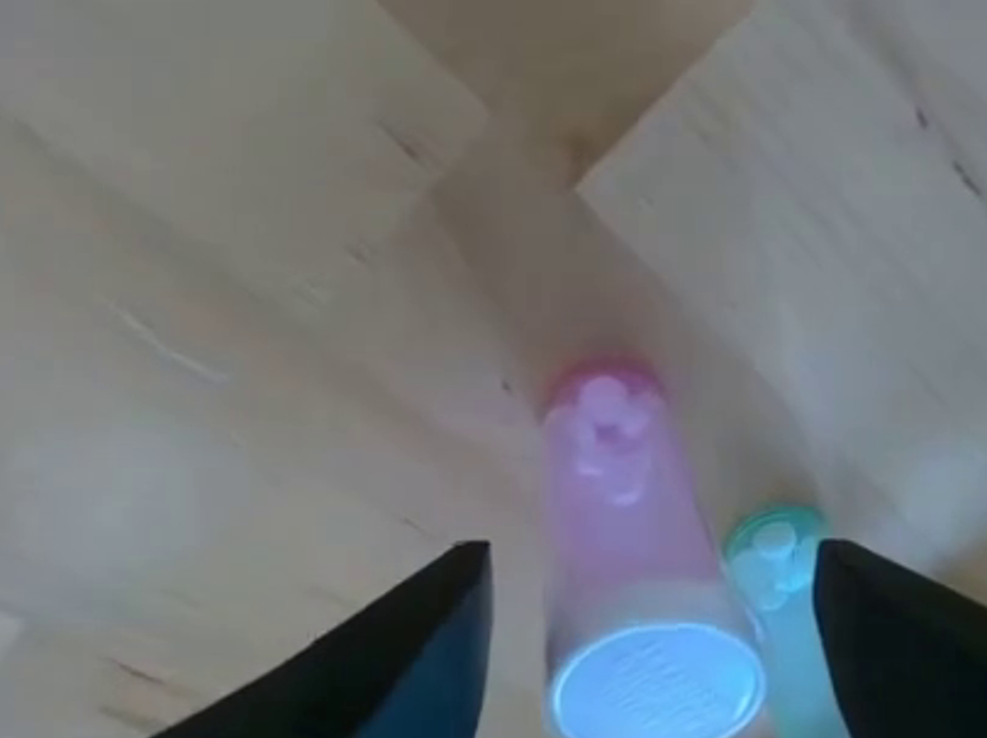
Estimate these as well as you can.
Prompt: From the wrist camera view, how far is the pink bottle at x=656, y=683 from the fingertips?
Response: about 1.7 centimeters

